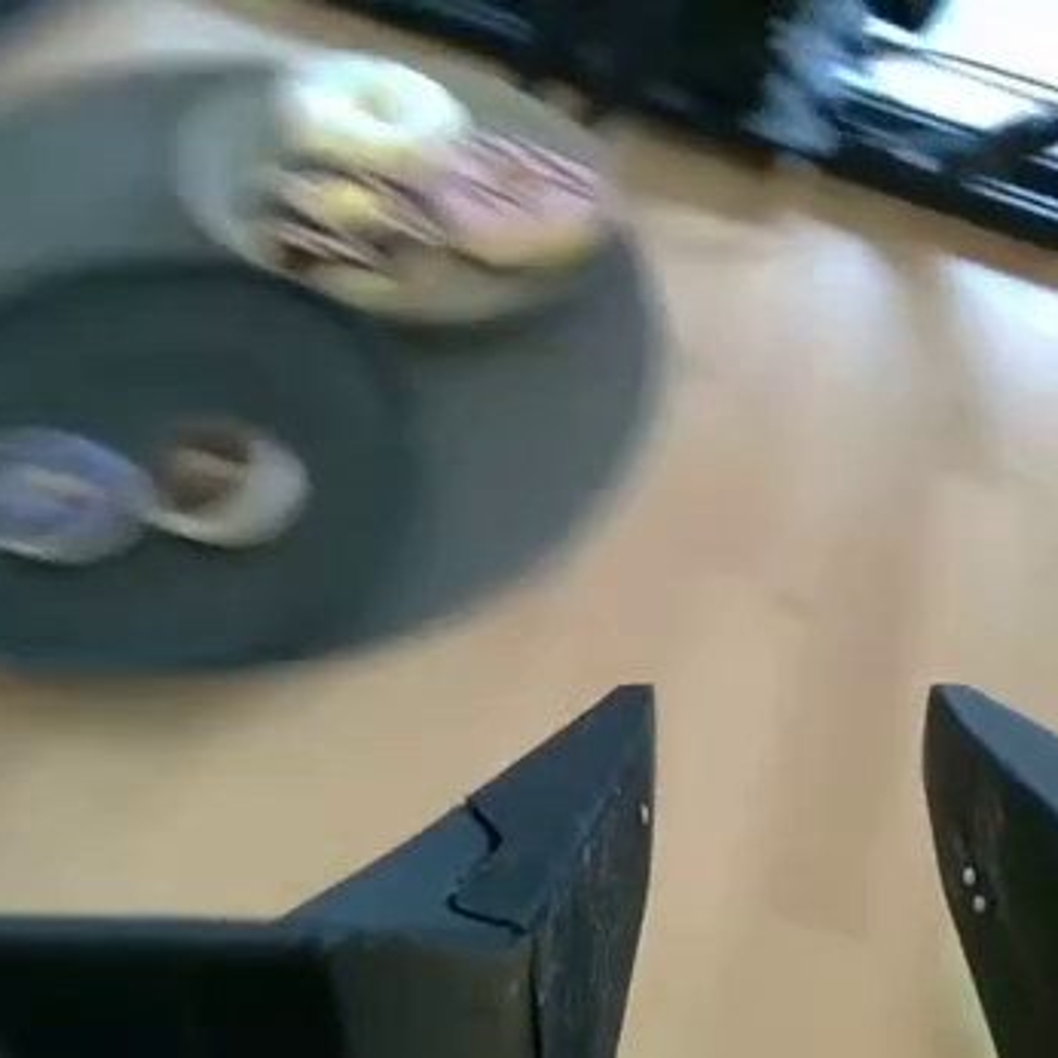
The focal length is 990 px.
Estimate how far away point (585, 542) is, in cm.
41.3
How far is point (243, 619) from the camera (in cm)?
34.4
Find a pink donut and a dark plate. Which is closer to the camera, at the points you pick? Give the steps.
Pink donut: at (521, 197), depth ≈ 47.8 cm
Dark plate: at (111, 353), depth ≈ 40.1 cm
Compare the depths: 40.1 < 47.8
Closer: dark plate
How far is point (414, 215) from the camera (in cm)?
45.6
